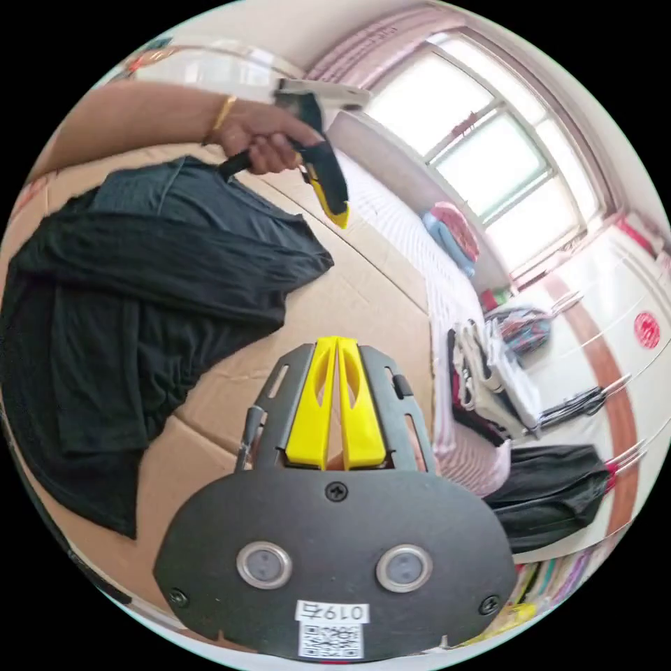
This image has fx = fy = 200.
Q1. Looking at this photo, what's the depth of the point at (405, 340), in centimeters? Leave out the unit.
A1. 51.4

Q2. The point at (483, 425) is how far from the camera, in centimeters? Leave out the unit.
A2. 54.2

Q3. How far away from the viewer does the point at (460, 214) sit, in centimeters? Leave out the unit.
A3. 162.9

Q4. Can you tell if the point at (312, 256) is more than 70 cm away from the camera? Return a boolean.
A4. false

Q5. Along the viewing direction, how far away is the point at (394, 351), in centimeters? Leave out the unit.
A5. 45.9

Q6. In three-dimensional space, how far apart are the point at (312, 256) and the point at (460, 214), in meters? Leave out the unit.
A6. 2.206

